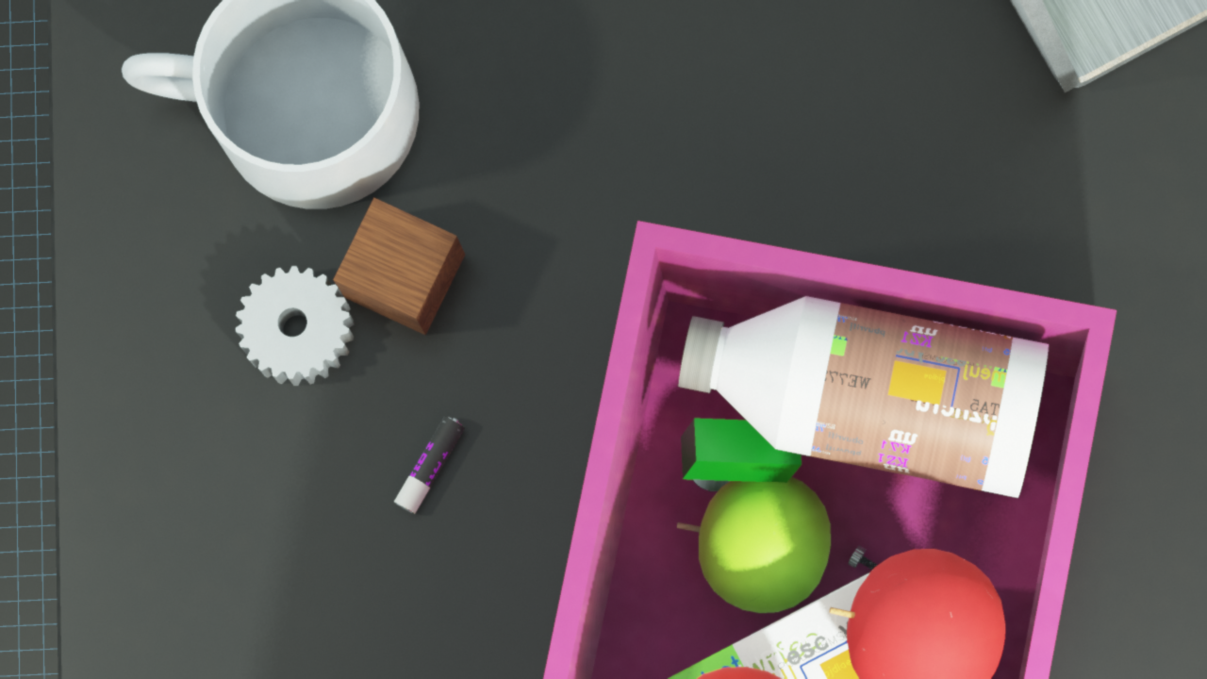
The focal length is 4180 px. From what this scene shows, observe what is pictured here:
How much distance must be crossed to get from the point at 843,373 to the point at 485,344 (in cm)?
20.8

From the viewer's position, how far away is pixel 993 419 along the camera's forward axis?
1.697m

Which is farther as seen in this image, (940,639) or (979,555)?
(979,555)

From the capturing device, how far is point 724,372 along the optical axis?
1.723 m

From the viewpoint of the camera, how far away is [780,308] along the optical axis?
1728mm

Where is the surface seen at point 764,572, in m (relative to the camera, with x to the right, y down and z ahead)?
(0.068, 0.098, 1.761)

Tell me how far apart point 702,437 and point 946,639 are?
15.1 centimetres

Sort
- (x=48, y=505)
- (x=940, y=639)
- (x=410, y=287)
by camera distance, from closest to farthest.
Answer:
(x=940, y=639) → (x=410, y=287) → (x=48, y=505)

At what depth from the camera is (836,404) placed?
5.586 feet

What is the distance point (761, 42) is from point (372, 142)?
0.619ft

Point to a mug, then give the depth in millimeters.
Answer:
[297,95], 1867 millimeters

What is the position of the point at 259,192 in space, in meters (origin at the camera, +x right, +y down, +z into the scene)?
(-0.153, -0.065, 1.864)

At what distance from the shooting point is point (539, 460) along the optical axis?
6.019 feet

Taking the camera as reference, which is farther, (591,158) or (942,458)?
(591,158)

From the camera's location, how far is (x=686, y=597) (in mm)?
1817

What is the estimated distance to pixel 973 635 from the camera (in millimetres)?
1665

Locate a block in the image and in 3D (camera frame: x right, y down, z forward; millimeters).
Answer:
(733, 453), at (54, 48, 1749)

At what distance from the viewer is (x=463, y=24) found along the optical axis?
1873 mm

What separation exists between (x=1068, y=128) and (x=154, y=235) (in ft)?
1.341
